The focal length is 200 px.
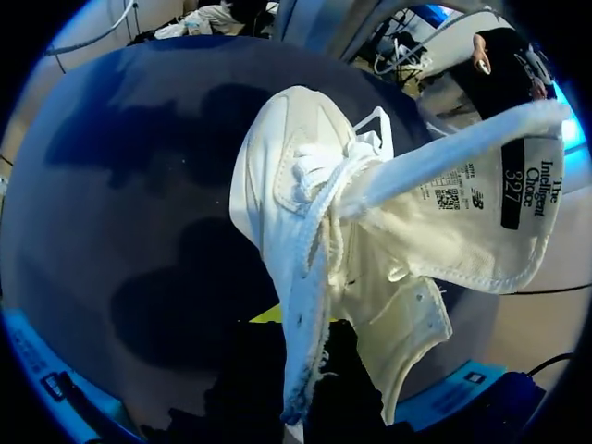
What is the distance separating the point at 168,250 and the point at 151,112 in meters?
0.189

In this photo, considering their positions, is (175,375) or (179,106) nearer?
(175,375)

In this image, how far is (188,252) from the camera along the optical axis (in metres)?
0.170

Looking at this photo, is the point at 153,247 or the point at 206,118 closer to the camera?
the point at 153,247

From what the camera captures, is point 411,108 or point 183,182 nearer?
point 183,182

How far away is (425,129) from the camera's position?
31.1cm

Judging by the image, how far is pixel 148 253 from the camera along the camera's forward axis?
15.8cm

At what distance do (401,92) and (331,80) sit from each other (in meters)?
0.198

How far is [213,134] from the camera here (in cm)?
19.4

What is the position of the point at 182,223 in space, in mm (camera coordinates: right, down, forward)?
(-111, -3, 173)

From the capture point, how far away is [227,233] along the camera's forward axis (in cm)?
18.3

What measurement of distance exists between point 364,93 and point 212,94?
254 millimetres

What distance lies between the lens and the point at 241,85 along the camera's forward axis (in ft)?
0.703

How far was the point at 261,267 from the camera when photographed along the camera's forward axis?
18.7cm

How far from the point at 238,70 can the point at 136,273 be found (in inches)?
11.91

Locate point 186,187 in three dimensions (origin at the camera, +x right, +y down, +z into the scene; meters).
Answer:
(-0.112, -0.041, 0.179)

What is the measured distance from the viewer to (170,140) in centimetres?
17.9

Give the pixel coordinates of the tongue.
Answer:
(462, 222)
